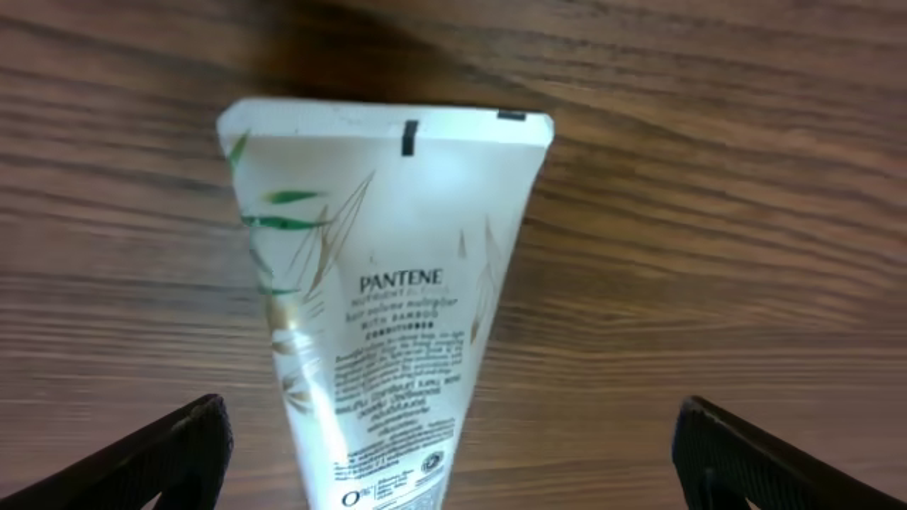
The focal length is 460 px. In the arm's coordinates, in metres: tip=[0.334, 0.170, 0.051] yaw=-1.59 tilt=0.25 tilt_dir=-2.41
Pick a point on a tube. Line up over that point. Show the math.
Tube: at (383, 284)
Going straight down, the gripper lands at: (429, 321)
Offset right in the image ≈ -0.011 m
Offset up in the image ≈ 0.014 m
Image right, in the arm's axes = (cos(yaw), sin(yaw)) = (cos(-1.59), sin(-1.59)) = (-0.019, -1.000)
Image up, in the arm's axes = (-sin(yaw), cos(yaw)) = (1.000, -0.019)
Move = offset right × image right + offset up × image up = -0.011 × (-0.019, -1.000) + 0.014 × (1.000, -0.019) = (0.014, 0.011) m
Goal = tip + move = (0.334, 0.170) + (0.014, 0.011) = (0.348, 0.181) m
Distance to move = √(0.014² + 0.011²) = 0.018 m
Already lined up (within 0.02 m)? 0.018 < 0.02, so yes
